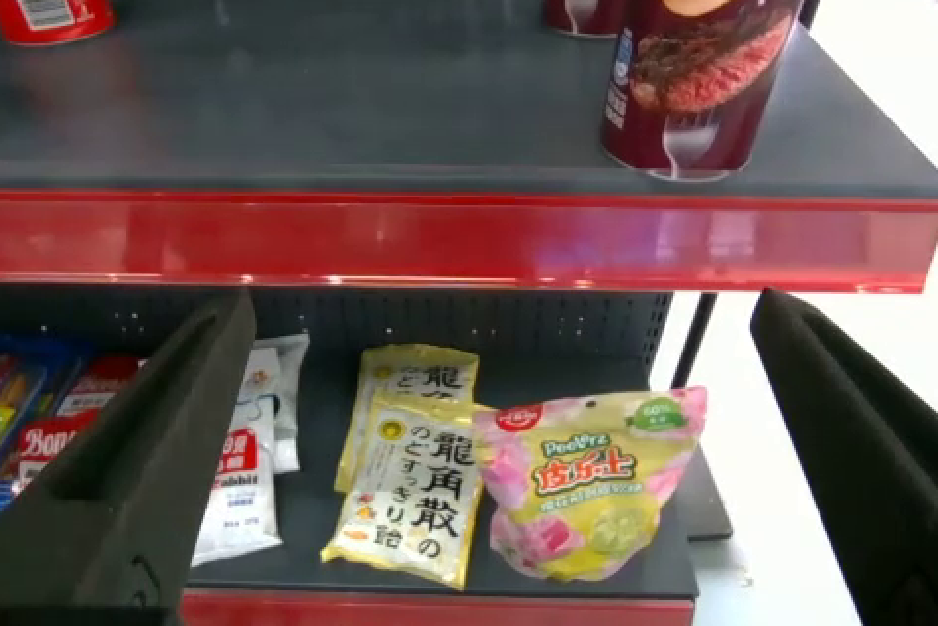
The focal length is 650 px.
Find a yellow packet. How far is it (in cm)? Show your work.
Pixel: (409, 504)
Edges: (393, 569), (430, 399)
Span in pixels = √((430 - 393)² + (569 - 399)²) = 174 px
True span ≈ 17.8 cm
Distance = focal length × true span / span in pixels = 650 × 17.8 / 174 = 66.5 cm
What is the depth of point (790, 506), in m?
1.23
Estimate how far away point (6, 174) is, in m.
0.28
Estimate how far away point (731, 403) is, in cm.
139.2
